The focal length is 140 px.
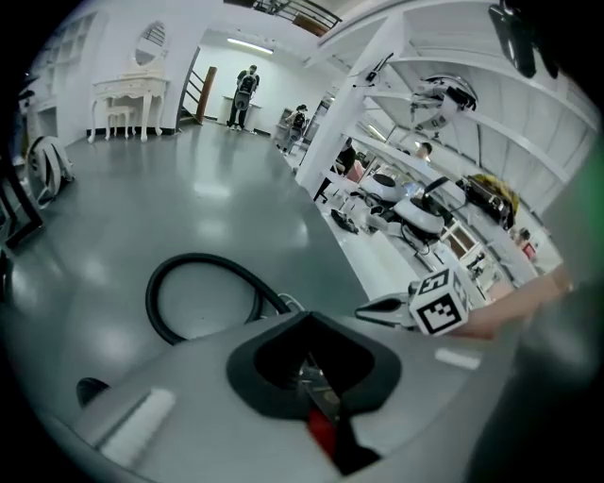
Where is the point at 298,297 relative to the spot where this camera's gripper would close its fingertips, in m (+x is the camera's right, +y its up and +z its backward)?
(-0.038, -0.192, -0.490)

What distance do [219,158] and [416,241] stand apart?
187.5 centimetres

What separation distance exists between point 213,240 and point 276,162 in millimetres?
1760

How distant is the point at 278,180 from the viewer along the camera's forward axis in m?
1.442

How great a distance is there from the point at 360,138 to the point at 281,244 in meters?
1.033

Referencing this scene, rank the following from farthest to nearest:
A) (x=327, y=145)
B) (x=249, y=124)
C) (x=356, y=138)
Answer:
(x=249, y=124)
(x=327, y=145)
(x=356, y=138)

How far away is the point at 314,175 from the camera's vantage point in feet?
4.769

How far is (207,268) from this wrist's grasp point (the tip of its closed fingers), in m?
0.566

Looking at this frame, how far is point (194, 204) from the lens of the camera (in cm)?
69.7

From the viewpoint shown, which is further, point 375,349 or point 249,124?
point 249,124

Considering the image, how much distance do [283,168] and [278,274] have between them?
1693 millimetres

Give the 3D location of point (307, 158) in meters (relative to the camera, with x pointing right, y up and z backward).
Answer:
(0.019, 0.921, -1.429)

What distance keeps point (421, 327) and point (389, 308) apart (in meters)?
0.116

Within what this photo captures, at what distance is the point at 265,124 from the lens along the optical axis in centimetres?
357.4

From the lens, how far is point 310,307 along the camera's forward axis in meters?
0.589

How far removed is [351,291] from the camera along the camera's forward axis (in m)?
0.761

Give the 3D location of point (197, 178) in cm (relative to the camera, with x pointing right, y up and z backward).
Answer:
(-81.1, 47.6, -87.1)

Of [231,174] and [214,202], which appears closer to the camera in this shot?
[214,202]

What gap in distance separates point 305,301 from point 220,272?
37.9 cm

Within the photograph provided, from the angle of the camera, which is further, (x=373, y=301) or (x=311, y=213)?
(x=311, y=213)

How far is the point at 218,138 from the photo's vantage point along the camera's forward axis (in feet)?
6.051

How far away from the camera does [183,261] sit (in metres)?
0.456

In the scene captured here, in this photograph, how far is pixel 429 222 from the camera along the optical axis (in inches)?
24.60

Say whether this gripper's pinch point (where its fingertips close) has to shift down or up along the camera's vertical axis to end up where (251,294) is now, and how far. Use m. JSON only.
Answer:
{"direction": "down", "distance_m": 0.154}

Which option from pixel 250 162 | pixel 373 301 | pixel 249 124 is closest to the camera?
pixel 373 301

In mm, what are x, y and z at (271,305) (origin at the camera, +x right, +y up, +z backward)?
(-133, -249, -522)

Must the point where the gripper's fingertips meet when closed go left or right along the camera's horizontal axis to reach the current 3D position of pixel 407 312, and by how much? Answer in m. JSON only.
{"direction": "right", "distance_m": 0.160}
